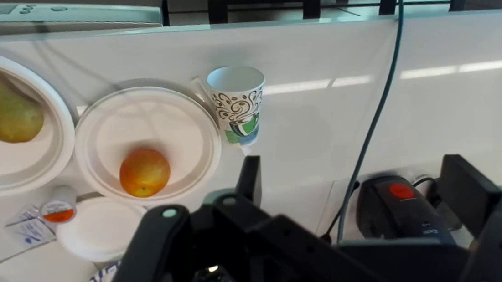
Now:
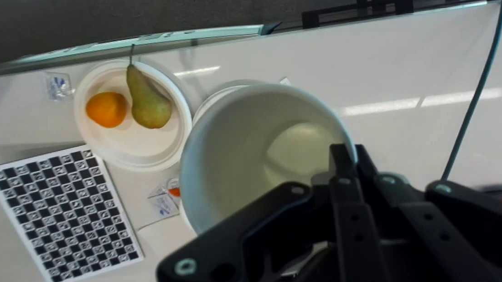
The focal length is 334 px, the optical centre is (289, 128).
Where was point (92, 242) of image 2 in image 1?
out of view
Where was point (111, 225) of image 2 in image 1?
out of view
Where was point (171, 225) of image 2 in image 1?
[44, 254]
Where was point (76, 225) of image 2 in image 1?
out of view
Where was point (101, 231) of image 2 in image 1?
out of view
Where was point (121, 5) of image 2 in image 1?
out of view
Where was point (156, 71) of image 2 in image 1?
[17, 65]
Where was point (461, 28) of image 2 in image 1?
[366, 38]
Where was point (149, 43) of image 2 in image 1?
out of view
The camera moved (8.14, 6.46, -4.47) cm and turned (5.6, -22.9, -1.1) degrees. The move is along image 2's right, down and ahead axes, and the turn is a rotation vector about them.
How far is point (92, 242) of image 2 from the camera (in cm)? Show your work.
Match in image 1: out of view, so can't triangulate
Depth by eye ≈ 72.9 cm
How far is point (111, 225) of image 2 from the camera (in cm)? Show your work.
Match in image 1: out of view, so can't triangulate
Depth by eye ≈ 72.8 cm
